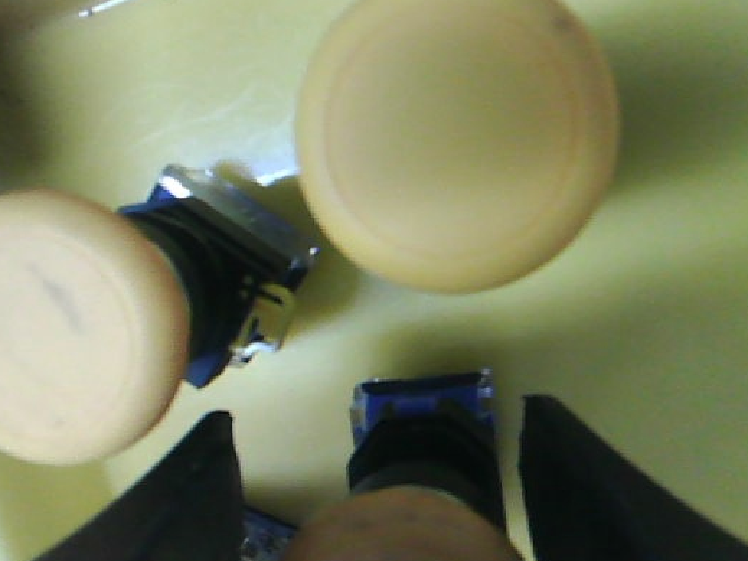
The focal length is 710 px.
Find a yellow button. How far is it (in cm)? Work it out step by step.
Position in the image: (456, 127)
Endpoints: (296, 140), (617, 116)
Size in the image = sqrt((617 - 296)^2 + (140 - 116)^2) = 322 px
Physical size: about 3.8 cm
Depth = focal length * physical size / size in the image = 710 * 3.8 / 322 = 8.4 cm
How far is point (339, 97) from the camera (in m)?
0.085
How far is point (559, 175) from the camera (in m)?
0.082
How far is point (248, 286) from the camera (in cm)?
13.4
